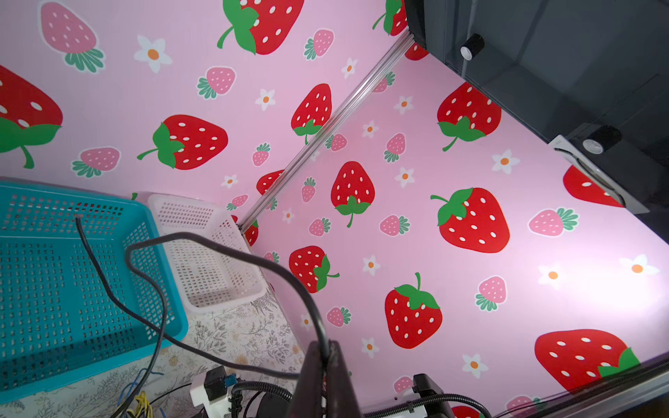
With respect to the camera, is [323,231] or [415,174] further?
[323,231]

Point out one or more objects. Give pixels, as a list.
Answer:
- black cable (217, 249)

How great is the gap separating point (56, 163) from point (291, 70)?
1.870 feet

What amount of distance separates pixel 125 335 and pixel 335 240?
2.017ft

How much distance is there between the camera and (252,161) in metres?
0.828

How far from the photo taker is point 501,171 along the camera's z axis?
2.140ft

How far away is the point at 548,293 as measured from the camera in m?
0.594

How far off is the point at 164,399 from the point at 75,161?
0.513 metres

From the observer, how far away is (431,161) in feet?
2.418

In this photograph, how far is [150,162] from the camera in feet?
2.012

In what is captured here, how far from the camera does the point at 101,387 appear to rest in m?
0.414

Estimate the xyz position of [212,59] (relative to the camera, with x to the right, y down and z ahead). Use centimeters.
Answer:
(-25.2, -33.6, 52.4)

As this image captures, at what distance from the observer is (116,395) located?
423mm

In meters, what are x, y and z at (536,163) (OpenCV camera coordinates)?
(0.562, -0.138, 0.619)

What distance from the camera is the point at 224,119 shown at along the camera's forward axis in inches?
25.51

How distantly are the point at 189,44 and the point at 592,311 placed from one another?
1068 millimetres

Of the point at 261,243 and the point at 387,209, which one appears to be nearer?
the point at 387,209

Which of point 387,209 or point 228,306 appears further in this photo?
point 387,209
